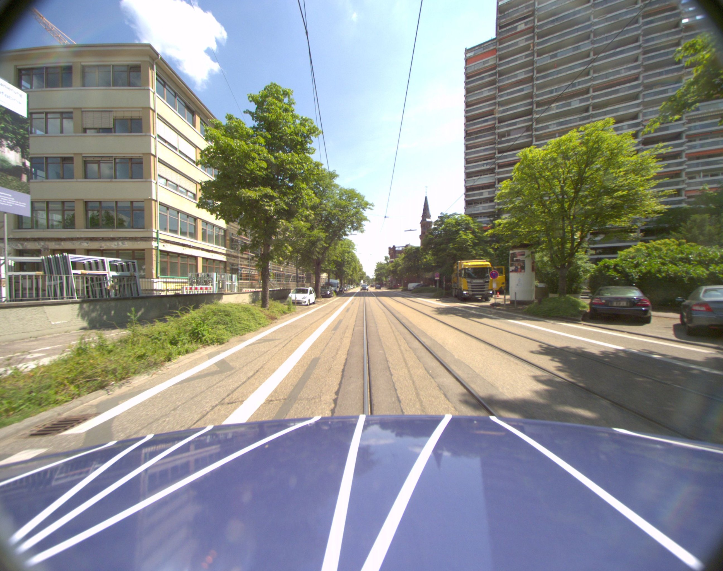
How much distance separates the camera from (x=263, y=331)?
9.63 m

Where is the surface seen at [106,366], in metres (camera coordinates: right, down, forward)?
(-4.36, 1.32, 4.31)

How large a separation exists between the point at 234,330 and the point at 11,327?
507cm

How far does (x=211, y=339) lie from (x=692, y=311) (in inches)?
522

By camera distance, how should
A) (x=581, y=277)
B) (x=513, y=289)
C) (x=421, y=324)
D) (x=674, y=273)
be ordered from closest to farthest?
(x=421, y=324)
(x=674, y=273)
(x=513, y=289)
(x=581, y=277)

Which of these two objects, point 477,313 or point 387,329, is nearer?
point 387,329

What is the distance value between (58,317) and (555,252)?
2167 cm

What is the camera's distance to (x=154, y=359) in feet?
17.3

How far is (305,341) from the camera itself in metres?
7.59

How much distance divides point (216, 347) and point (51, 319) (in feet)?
16.2

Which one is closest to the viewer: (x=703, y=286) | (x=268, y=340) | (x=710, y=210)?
(x=268, y=340)

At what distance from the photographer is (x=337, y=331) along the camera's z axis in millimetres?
8984

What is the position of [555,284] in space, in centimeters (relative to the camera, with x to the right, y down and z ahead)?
(1623, -30, 2136)

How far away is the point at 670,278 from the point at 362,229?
1943 cm

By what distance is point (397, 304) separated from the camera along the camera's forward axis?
21973 millimetres

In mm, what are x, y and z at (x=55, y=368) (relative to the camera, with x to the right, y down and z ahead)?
(-6036, 1577, 4980)

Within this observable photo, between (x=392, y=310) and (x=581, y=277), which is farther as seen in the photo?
(x=581, y=277)

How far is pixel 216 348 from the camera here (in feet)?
22.6

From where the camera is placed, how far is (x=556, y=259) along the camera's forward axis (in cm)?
1525

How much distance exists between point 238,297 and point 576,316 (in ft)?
63.3

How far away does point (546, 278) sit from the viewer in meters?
21.5

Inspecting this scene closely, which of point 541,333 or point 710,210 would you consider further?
point 710,210

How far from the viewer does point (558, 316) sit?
37.7ft
